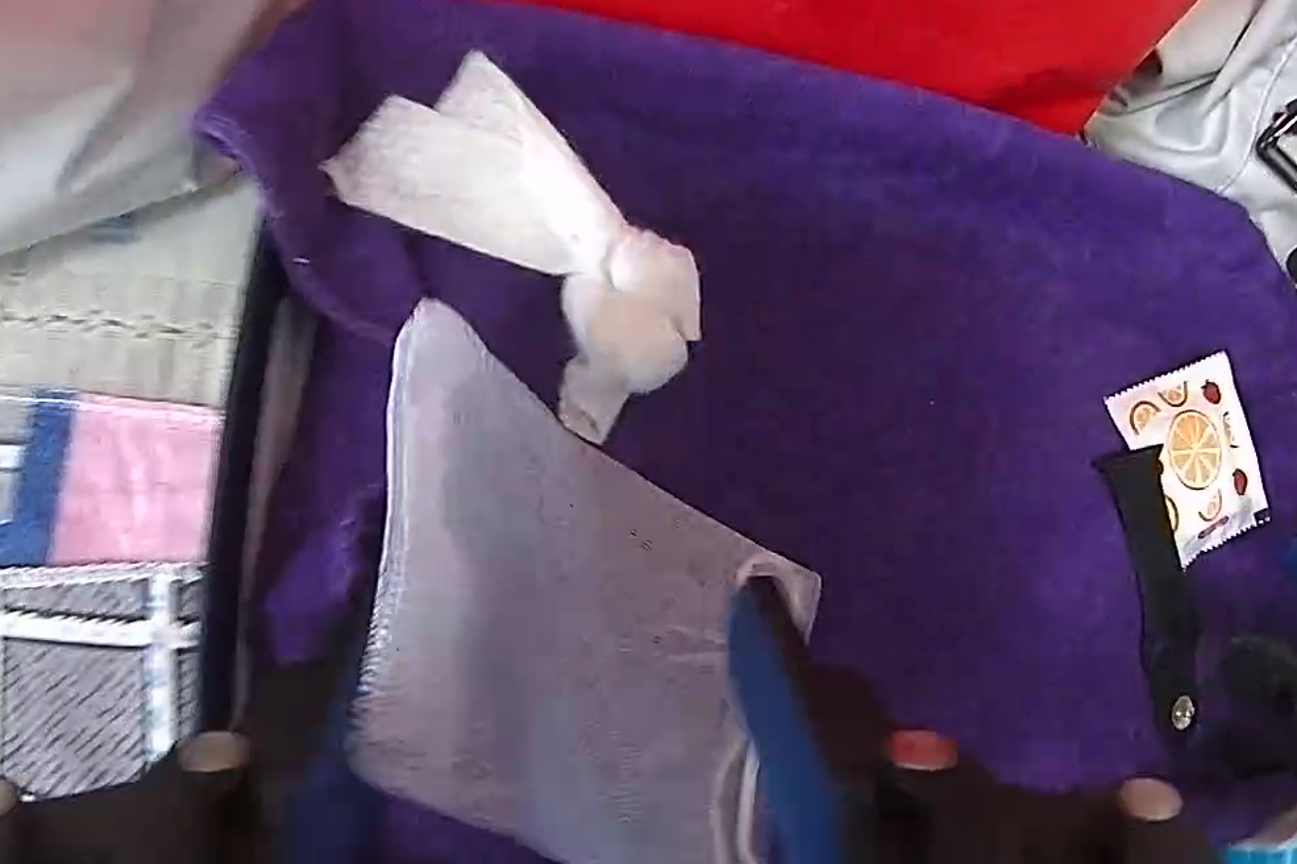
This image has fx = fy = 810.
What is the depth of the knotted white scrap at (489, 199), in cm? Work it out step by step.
Real size: about 9.0 cm
Endpoints: (390, 99), (668, 380)
Apparent size = sqrt((668 - 390)^2 + (380 - 99)^2) = 395 px
Distance = focal length * real size / apparent size = 810 * 9.0 / 395 = 18.5 cm
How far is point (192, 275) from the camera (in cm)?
17.4
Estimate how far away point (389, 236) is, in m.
0.172
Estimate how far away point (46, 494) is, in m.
0.147
